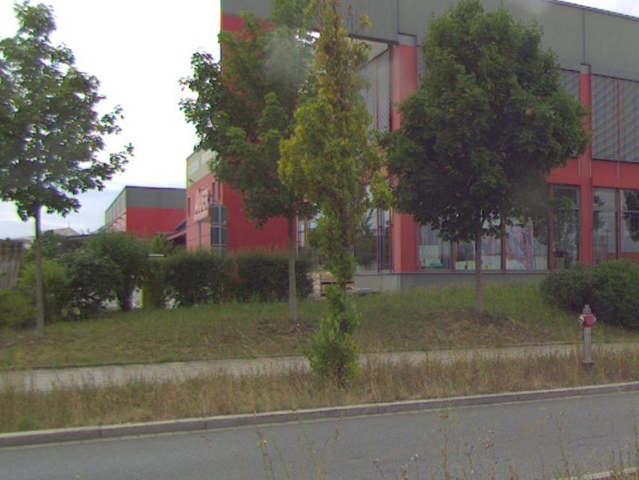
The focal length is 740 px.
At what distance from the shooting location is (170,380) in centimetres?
1071

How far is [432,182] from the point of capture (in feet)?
59.1

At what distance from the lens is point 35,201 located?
16332mm

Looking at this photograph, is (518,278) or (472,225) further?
(518,278)

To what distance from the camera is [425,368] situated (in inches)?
410

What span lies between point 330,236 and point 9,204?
7.96m

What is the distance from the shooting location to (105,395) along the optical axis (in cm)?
1054

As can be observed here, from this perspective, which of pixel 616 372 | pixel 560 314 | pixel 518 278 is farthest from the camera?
pixel 518 278

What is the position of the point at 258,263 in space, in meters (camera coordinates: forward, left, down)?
(22.91, 1.75, 0.70)

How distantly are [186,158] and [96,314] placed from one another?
5160 centimetres

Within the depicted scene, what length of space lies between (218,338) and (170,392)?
207 inches

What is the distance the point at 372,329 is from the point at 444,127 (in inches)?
190

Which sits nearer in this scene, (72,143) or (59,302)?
(72,143)

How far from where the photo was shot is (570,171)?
2895 cm

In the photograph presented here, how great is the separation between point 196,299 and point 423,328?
302 inches

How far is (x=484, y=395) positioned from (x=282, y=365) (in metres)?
3.15

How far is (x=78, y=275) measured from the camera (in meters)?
19.3

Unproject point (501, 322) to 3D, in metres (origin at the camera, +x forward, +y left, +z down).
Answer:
(18.57, -4.66, 2.04)

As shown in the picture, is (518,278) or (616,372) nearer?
(616,372)

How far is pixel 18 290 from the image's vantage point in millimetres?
19521

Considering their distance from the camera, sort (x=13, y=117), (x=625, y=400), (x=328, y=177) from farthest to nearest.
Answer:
1. (x=13, y=117)
2. (x=328, y=177)
3. (x=625, y=400)

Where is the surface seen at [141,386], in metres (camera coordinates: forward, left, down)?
(9.48, 2.11, 1.72)

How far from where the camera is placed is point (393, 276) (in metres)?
26.7
